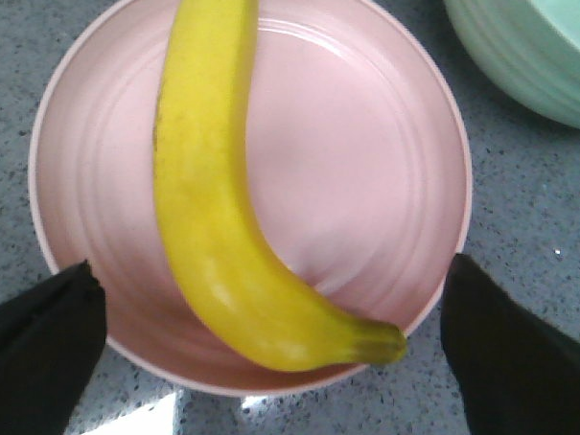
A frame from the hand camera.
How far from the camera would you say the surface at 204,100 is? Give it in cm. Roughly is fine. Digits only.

19

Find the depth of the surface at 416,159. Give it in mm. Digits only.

240

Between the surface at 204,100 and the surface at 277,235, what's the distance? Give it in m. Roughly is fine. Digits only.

0.07

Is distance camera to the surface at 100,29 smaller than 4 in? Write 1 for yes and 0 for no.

0

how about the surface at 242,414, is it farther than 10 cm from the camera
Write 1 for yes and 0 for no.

1

